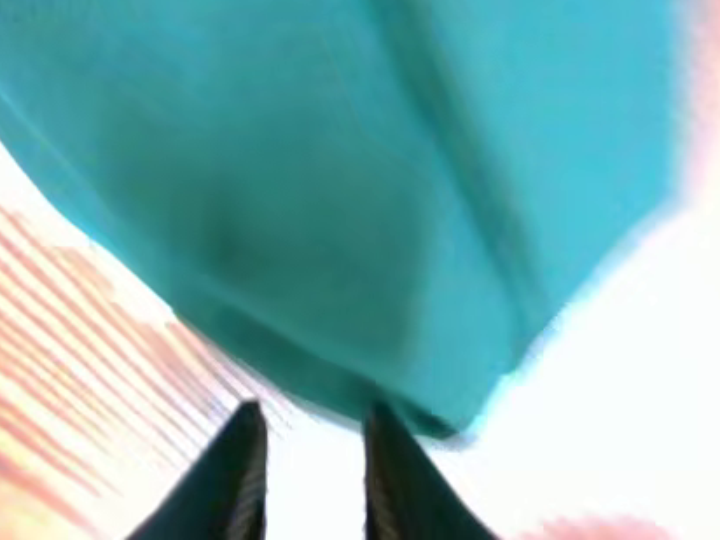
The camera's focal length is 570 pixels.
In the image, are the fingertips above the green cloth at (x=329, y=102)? Nope
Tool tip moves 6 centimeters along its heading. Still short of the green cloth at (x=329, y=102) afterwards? Yep
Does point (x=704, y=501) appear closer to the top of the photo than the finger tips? Nope
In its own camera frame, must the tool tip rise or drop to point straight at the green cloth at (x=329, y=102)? Up
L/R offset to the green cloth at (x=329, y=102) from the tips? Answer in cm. 0.4 centimeters right
